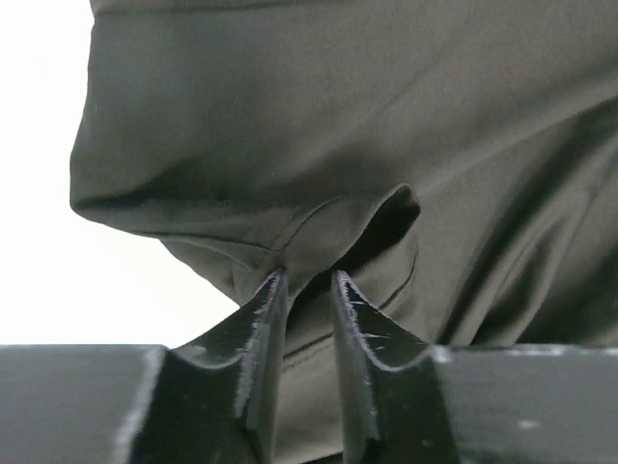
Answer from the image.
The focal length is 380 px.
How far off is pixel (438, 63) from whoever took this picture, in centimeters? about 13.9 centimeters
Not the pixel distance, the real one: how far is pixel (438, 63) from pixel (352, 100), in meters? about 0.035 meters
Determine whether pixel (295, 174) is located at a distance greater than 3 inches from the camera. yes
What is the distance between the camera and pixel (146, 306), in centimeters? about 16.9 centimeters
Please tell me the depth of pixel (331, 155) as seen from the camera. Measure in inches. about 5.8 inches
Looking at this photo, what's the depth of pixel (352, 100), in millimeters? about 139 millimeters
